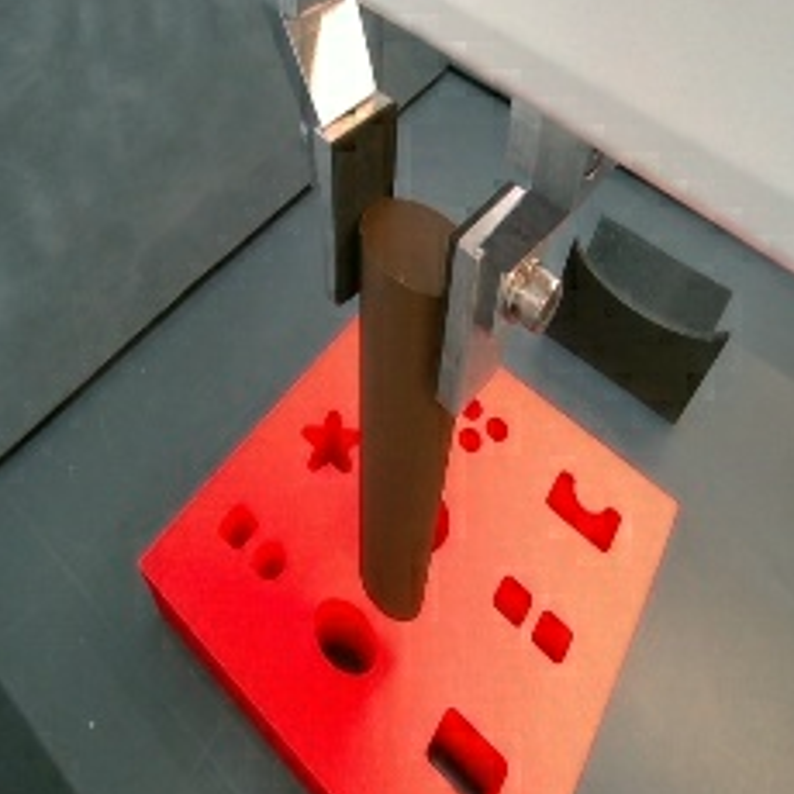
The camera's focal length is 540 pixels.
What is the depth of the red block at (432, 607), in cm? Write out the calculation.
True span ~ 23.1 cm
Endpoints: (295, 764), (585, 435)
Span in the image = sqrt((585 - 295)**2 + (764 - 435)**2) = 439 px
Distance from the camera = focal length * true span / span in the image = 540 * 23.1 / 439 = 28.4 cm
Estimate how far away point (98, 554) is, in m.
0.346
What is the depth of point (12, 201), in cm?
36.9
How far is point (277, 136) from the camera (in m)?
0.504
